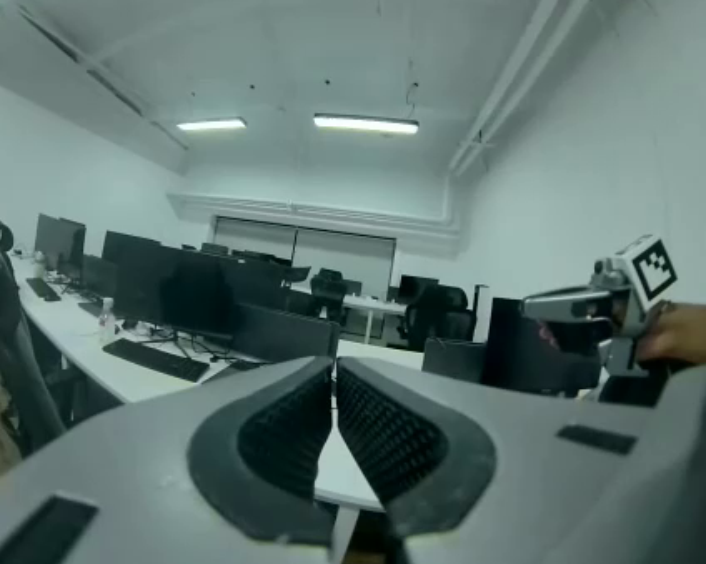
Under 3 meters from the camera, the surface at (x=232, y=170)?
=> no
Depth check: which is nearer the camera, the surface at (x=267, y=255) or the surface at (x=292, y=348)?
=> the surface at (x=292, y=348)
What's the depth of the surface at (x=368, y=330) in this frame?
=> 3.6 meters
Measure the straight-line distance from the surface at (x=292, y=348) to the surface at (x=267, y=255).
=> 3.4 meters
